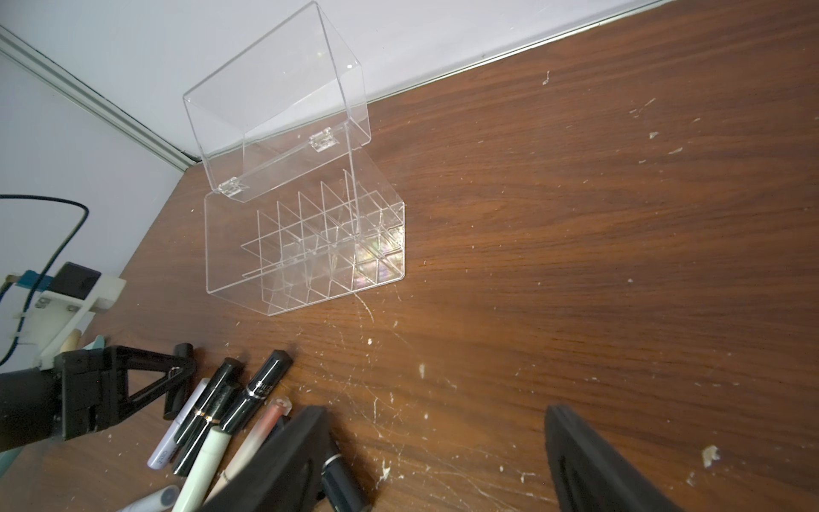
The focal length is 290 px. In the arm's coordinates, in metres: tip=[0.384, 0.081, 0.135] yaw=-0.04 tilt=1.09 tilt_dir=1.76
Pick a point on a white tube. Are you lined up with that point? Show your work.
White tube: pixel (189, 493)
Where the gripper would land, going straight down: (495, 438)
Gap right in the picture: about -0.269 m
Gap up in the picture: about -0.037 m
Picture right, in the arm's axes = (cos(yaw), sin(yaw)) = (cos(-0.04), sin(-0.04)) = (0.999, -0.040)
Picture up, in the arm's axes = (-sin(yaw), cos(yaw)) = (0.040, 0.999)
Move = gap right * picture right + gap up * picture up = -0.269 * (0.999, -0.040) + (-0.037) * (0.040, 0.999) = (-0.270, -0.026) m
Target = tip + move = (0.384, 0.081) + (-0.270, -0.026) = (0.114, 0.055) m
Length of the move = sqrt((-0.270)^2 + (-0.026)^2) = 0.271 m
Lined up (within 0.02 m)? 0.271 >= 0.02, so no
